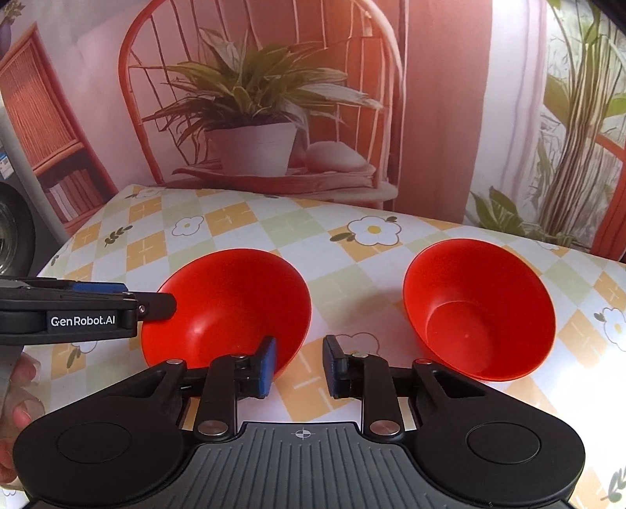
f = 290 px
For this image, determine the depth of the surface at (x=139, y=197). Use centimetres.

42.8 cm

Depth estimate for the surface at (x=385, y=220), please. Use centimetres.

31.5 cm

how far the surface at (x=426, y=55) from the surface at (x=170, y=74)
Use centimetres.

34.1 cm

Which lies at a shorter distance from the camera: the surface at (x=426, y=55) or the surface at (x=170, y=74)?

The surface at (x=426, y=55)

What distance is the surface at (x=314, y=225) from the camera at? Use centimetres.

31.5 cm

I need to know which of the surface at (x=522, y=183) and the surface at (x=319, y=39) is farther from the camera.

The surface at (x=522, y=183)

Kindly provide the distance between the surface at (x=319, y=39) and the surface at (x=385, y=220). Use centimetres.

23.6 cm

